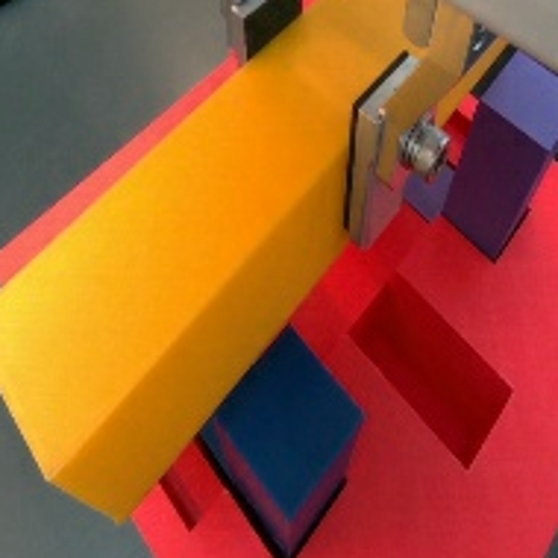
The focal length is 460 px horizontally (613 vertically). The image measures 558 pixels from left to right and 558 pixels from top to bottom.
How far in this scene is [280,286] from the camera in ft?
0.393

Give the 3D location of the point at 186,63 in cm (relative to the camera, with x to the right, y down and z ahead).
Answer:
(-6.9, -12.1, 34.1)

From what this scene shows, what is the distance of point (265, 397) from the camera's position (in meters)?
0.128

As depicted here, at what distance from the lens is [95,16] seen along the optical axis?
36.5 cm

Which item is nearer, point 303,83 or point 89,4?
point 303,83

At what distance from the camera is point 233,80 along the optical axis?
0.412 ft

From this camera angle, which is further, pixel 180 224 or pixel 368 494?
pixel 368 494

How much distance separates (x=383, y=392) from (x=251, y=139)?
10.4cm

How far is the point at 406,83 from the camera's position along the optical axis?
10.5 cm

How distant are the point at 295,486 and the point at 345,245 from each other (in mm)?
55

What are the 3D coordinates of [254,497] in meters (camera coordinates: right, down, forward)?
(-0.008, 0.054, 0.151)

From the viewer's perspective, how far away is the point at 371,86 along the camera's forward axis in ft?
0.364

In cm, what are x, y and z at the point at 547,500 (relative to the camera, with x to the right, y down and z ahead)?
(10.0, 6.2, 16.6)

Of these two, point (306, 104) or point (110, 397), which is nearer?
point (110, 397)

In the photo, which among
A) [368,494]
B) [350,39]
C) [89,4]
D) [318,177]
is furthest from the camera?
[89,4]

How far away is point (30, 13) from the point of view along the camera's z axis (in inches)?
14.50

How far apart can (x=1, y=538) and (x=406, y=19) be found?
9.40 inches

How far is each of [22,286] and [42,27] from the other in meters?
0.329

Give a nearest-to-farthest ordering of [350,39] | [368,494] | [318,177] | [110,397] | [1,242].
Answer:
[110,397] → [318,177] → [350,39] → [368,494] → [1,242]

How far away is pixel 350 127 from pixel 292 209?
0.073ft

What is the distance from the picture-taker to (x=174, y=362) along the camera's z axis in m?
0.096

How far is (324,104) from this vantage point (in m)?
0.120

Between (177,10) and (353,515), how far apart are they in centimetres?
32.0
